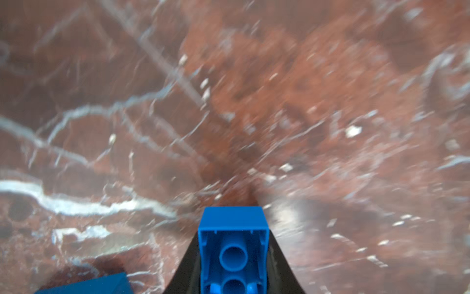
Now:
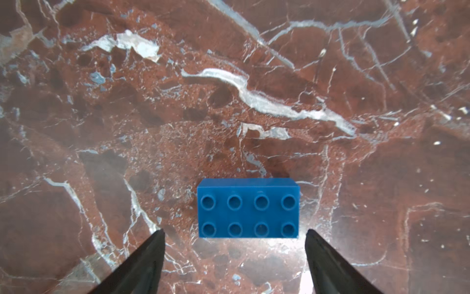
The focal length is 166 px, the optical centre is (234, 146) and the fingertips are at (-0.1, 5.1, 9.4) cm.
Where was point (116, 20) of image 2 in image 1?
out of view
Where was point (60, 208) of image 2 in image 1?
out of view
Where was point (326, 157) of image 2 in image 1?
[155, 244]
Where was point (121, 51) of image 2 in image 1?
out of view
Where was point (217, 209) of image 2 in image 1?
out of view
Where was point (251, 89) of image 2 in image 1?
[49, 193]
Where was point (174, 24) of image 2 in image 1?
out of view
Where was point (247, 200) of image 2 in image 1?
out of view
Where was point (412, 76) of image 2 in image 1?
[220, 143]
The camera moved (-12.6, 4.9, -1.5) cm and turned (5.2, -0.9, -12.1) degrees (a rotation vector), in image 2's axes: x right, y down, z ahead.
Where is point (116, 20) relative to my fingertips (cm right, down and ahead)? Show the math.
Match in image 1: out of view, so can't triangulate
Depth ≈ 11.4 cm
Right of the camera ≈ -8.2 cm
Down from the camera ≈ -8.1 cm
Offset = (right, down, depth) − fingertips = (-8.2, -8.1, 11.4) − (-0.1, 5.1, 9.4) = (-8.1, -13.2, 2.0) cm
Between the fingers? no
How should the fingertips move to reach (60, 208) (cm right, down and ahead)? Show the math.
Match in image 1: out of view, so can't triangulate
Depth ≈ 12.9 cm
Right of the camera ≈ -13.6 cm
Down from the camera ≈ 4.6 cm
Offset = (right, down, depth) − fingertips = (-13.6, 4.6, 12.9) − (-0.1, 5.1, 9.4) = (-13.5, -0.5, 3.5) cm
Between the fingers? no
